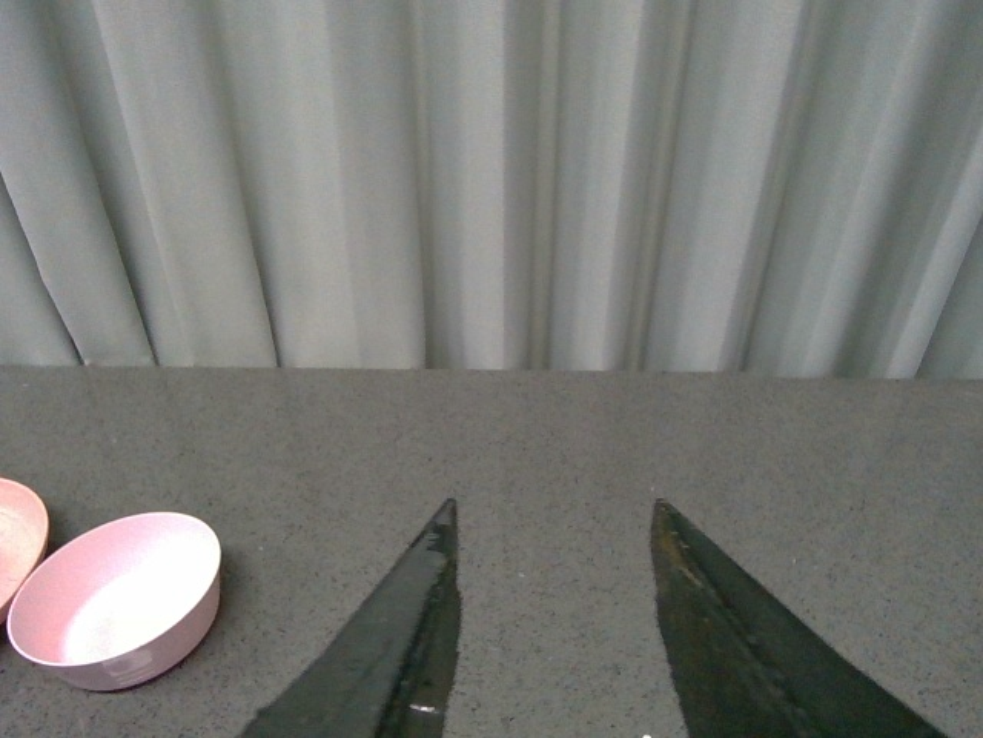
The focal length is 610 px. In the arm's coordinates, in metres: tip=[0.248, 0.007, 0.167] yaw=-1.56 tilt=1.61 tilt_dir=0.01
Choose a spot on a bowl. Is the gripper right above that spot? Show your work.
Bowl: pixel (114, 601)
Spot straight below the gripper: below the picture
Gap right in the picture ≈ -0.278 m
Gap up in the picture ≈ 0.223 m
Picture right, in the arm's axes = (cos(yaw), sin(yaw)) = (cos(-1.56), sin(-1.56)) = (0.011, -1.000)
Picture up, in the arm's axes = (-sin(yaw), cos(yaw)) = (1.000, 0.011)
Move = gap right × picture right + gap up × picture up = -0.278 × (0.011, -1.000) + 0.223 × (1.000, 0.011) = (0.220, 0.280) m
Goal = tip + move = (0.248, 0.007) + (0.220, 0.280) = (0.468, 0.287) m
Length of the move = √(0.220² + 0.280²) = 0.356 m
Lined up (within 0.02 m)? 0.356 ≥ 0.02, so no
